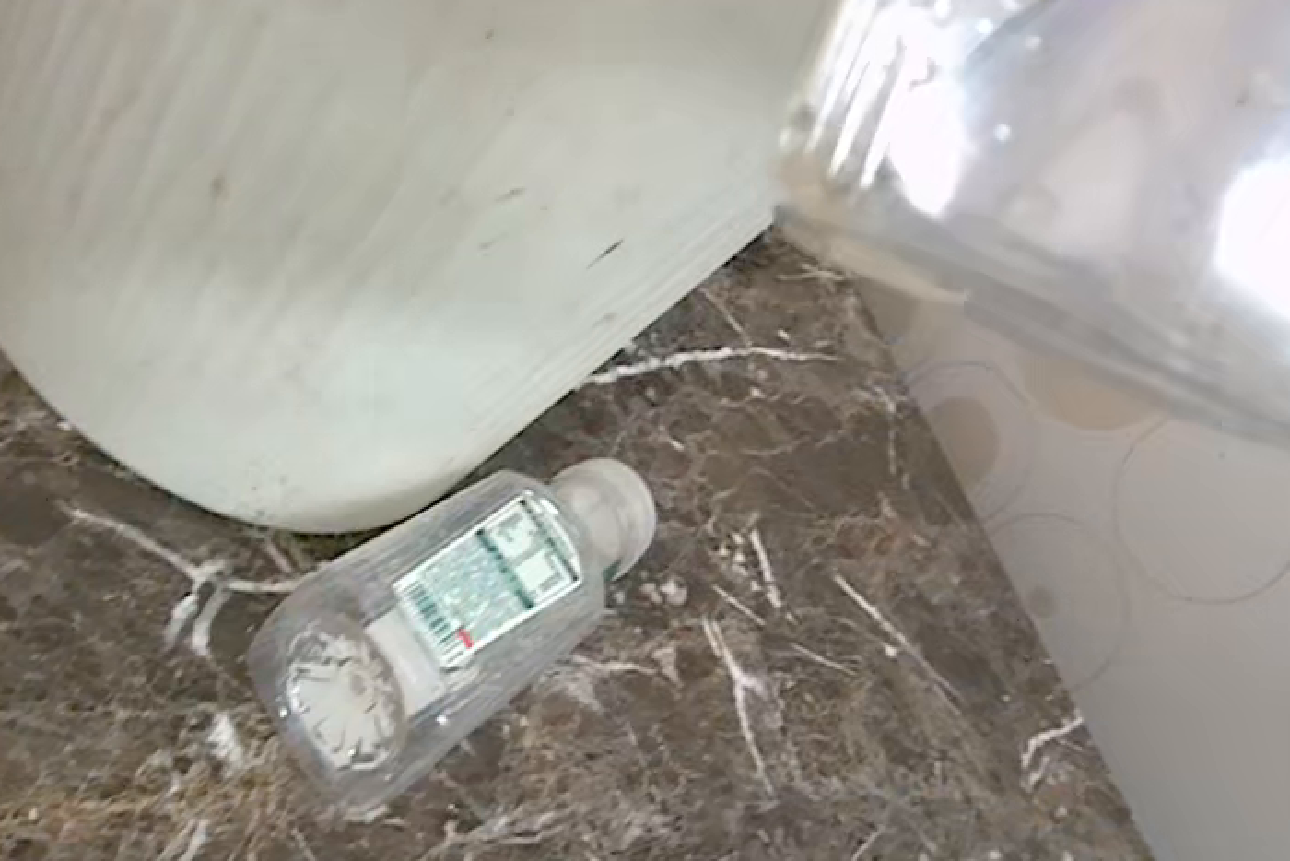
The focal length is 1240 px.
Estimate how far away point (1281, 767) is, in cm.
67.0
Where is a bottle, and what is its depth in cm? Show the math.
Location: (417, 629)
Edge pixels: (393, 529), (524, 684)
Size in pixels = √((524 − 393)² + (684 − 529)²) = 203 px
True size ≈ 5.4 cm
Distance = focal length × true size / size in pixels = 1240 × 5.4 / 203 = 33.0 cm
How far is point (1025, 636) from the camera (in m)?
0.69
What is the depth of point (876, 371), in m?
0.75
